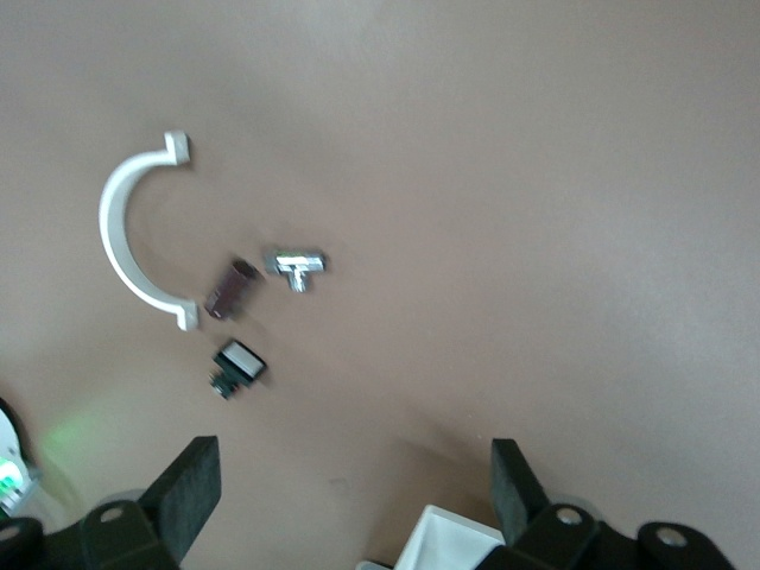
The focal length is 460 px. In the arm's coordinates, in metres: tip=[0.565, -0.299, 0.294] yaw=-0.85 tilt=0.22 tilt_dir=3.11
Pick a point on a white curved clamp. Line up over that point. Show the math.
White curved clamp: at (113, 217)
Where the gripper would land: (420, 276)
Error right in the picture ~ -0.319 m
Error up in the picture ~ 0.061 m
Picture right, in the arm's axes = (cos(yaw), sin(yaw)) = (cos(-0.85), sin(-0.85)) = (0.660, -0.751)
Picture up, in the arm's axes = (-sin(yaw), cos(yaw)) = (0.751, 0.660)
Move = error right * picture right + error up * picture up = -0.319 * (0.660, -0.751) + 0.061 * (0.751, 0.660) = (-0.165, 0.280) m
Goal = tip + move = (0.565, -0.299) + (-0.165, 0.280) = (0.400, -0.019) m
Distance to move = sqrt((-0.165)**2 + 0.280**2) = 0.325 m
Lined up before moving (within 0.02 m)? 0.325 >= 0.02, so no
